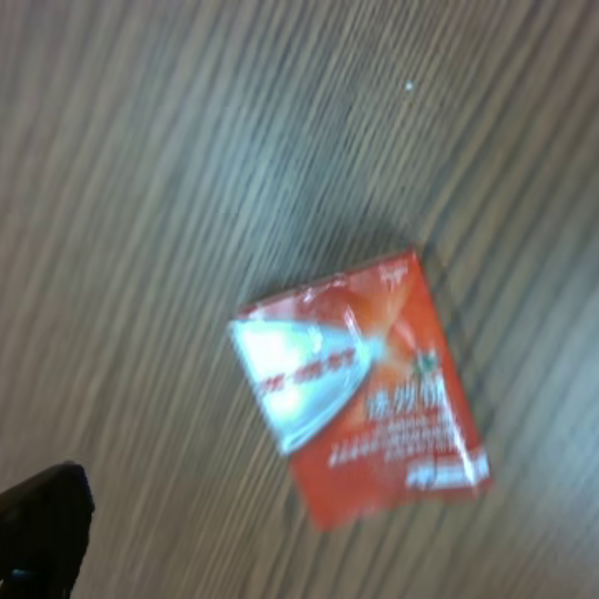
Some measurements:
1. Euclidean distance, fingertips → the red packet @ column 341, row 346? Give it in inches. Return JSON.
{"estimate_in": 3.6}
